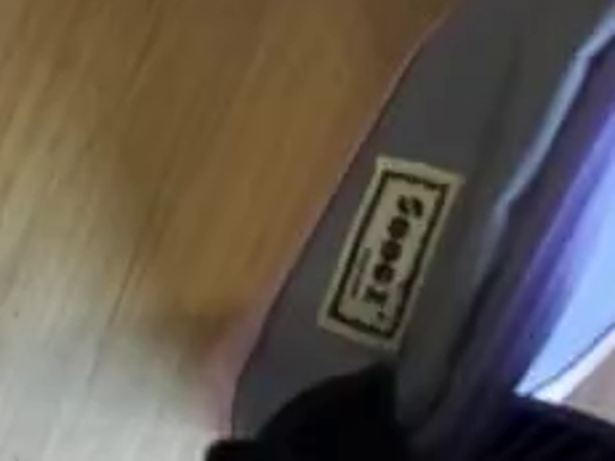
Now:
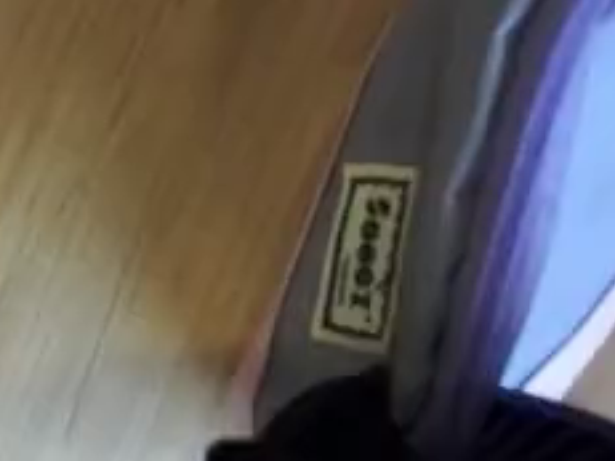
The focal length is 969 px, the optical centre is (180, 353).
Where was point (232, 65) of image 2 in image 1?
[263, 2]
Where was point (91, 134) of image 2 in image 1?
[118, 72]
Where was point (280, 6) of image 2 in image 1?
out of view
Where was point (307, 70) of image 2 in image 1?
[339, 8]
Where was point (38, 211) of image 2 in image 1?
[63, 151]
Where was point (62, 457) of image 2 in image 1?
[86, 398]
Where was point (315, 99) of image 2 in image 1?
[347, 38]
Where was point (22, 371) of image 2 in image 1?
[46, 312]
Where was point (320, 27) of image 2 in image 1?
out of view
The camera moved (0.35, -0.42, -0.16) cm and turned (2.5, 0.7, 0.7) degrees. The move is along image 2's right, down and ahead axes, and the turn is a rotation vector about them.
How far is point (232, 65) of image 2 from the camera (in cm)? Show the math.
Match in image 1: (263, 2)
Lens distortion: small
With the camera's turn undone = (263, 2) rotated by (-2.5, -0.7, -0.7) degrees = (246, 49)
Shift in y = 49 − 65 = -16 px
Pixels from centre = 49 − 353 = -304 px
Depth = (focal length × move down − pixels from centre × move ahead) / shift = (969 × (-0.42) − (-304) × (-0.16)) / (-16) = (-406.98 − 48.64) / (-16) = -455.62 / (-16) = 28.5 cm
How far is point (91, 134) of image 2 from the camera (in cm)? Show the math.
Match in image 1: (118, 72)
Lens distortion: small
With the camera's turn undone = (118, 72) rotated by (-2.5, -0.7, -0.7) degrees = (104, 118)
Shift in y = 118 − 134 = -16 px
Pixels from centre = 118 − 353 = -235 px
Depth = (focal length × move down − pixels from centre × move ahead) / shift = (969 × (-0.42) − (-235) × (-0.16)) / (-16) = (-406.98 − 37.6) / (-16) = -444.58 / (-16) = 27.8 cm
